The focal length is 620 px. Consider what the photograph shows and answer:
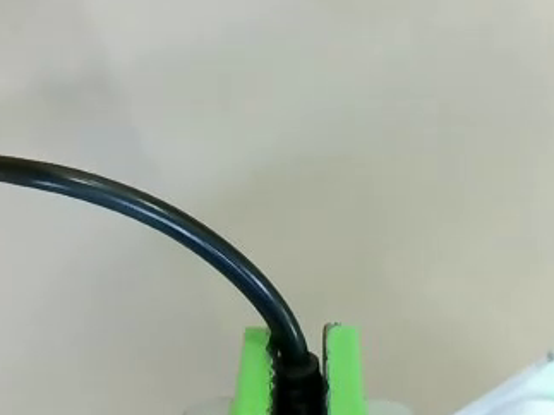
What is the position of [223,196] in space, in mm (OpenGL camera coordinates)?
(-25, 5, -287)

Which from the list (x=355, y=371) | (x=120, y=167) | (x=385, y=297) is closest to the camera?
(x=355, y=371)

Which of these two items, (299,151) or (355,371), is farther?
(299,151)

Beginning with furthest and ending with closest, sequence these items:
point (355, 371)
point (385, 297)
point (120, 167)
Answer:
point (385, 297) > point (120, 167) > point (355, 371)

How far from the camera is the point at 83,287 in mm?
290

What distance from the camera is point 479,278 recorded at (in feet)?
1.022

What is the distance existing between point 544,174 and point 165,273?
19.9 centimetres

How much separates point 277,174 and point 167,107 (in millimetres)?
59

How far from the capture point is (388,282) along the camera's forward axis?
306 mm

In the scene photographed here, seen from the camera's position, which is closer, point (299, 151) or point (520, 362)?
point (299, 151)

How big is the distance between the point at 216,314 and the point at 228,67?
0.388 feet

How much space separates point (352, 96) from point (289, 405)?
178 mm

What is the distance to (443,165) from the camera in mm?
296

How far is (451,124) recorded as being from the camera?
0.957ft

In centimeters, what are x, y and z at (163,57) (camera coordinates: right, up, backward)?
(-5.1, 6.7, -27.0)

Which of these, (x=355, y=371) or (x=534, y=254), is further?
(x=534, y=254)

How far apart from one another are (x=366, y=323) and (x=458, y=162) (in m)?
0.093

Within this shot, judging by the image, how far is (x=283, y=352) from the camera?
0.451ft

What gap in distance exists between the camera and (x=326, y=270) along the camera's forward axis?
0.987ft

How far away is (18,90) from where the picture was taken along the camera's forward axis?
0.871 feet

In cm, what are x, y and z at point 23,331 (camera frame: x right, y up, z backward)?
(-12.8, -6.3, -29.1)

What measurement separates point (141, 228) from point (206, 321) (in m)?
0.056

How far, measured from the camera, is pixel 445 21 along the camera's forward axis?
0.280 metres
